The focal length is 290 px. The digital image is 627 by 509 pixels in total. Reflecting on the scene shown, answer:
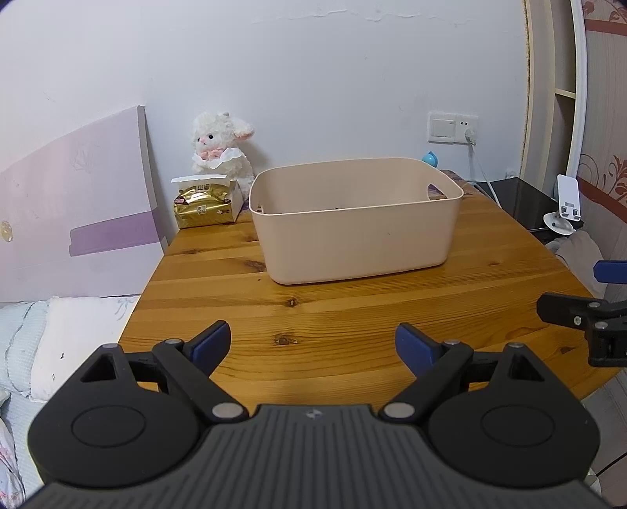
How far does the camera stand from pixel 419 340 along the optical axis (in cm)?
11.4

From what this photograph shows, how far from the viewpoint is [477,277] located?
1.301 feet

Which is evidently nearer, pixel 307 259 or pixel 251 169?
pixel 307 259

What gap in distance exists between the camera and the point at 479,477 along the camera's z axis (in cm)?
3.5

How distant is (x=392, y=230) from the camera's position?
361mm

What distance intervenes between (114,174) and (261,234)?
1.929ft

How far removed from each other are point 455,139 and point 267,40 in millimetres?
608

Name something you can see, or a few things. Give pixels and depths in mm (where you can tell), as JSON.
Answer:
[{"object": "wooden table", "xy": [352, 313], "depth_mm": 363}, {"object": "bed", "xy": [47, 337]}, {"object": "beige plastic bin", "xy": [352, 231], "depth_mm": 357}, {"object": "white plush lamb", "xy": [221, 151], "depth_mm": 636}, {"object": "gold tissue pack", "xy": [205, 204], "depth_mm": 583}]

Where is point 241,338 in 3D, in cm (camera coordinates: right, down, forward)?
(-8.9, 10.1, 34.0)

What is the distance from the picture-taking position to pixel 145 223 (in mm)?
709

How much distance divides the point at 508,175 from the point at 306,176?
79.7 cm

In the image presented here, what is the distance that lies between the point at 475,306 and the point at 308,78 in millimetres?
653

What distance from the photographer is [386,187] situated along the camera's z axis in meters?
0.540

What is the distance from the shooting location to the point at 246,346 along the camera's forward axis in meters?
0.329

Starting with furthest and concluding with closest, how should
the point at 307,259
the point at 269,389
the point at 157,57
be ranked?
the point at 157,57, the point at 307,259, the point at 269,389

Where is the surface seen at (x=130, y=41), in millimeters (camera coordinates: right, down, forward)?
(-499, -581, 515)

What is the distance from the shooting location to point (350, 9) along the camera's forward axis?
554 millimetres

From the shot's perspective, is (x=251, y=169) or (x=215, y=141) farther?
(x=251, y=169)
